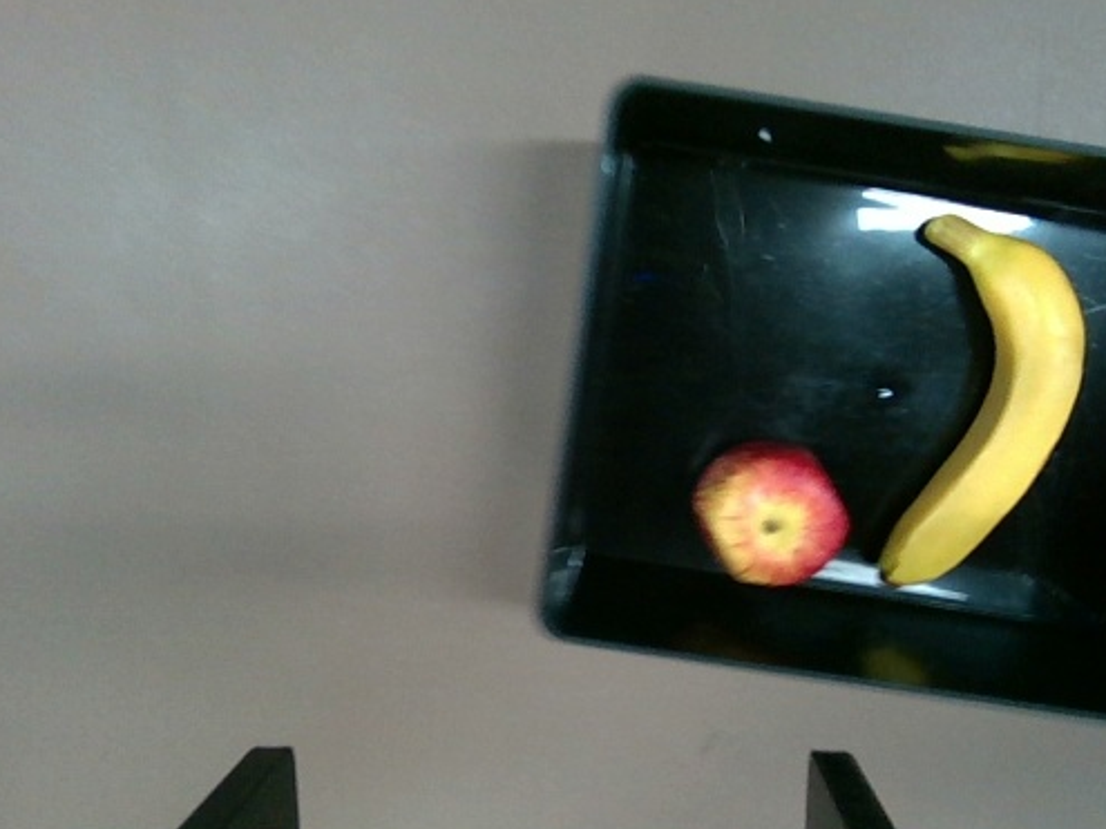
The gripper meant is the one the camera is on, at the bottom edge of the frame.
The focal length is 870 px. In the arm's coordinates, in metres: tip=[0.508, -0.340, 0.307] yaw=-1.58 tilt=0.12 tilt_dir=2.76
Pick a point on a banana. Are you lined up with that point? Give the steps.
Banana: at (1002, 405)
Spot straight below the gripper: (611, 470)
Error right in the picture ~ 0.194 m
Error up in the picture ~ 0.037 m
Picture right, in the arm's axes = (cos(yaw), sin(yaw)) = (cos(-1.58), sin(-1.58)) = (-0.009, -1.000)
Picture up, in the arm's axes = (-sin(yaw), cos(yaw)) = (1.000, -0.009)
Move = error right * picture right + error up * picture up = 0.194 * (-0.009, -1.000) + 0.037 * (1.000, -0.009) = (0.035, -0.194) m
Target = tip + move = (0.508, -0.340) + (0.035, -0.194) = (0.543, -0.534) m
Length of the move = sqrt(0.035**2 + (-0.194)**2) = 0.197 m
Lined up (within 0.02 m)? 0.197 >= 0.02, so no
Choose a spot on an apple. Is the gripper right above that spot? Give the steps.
Apple: at (771, 515)
Spot straight below the gripper: (611, 470)
Error right in the picture ~ 0.077 m
Error up in the picture ~ -0.009 m
Picture right, in the arm's axes = (cos(yaw), sin(yaw)) = (cos(-1.58), sin(-1.58)) = (-0.009, -1.000)
Picture up, in the arm's axes = (-sin(yaw), cos(yaw)) = (1.000, -0.009)
Move = error right * picture right + error up * picture up = 0.077 * (-0.009, -1.000) + (-0.009) * (1.000, -0.009) = (-0.010, -0.077) m
Target = tip + move = (0.508, -0.340) + (-0.010, -0.077) = (0.498, -0.417) m
Length of the move = sqrt((-0.010)**2 + (-0.077)**2) = 0.078 m
Lined up (within 0.02 m)? 0.078 >= 0.02, so no
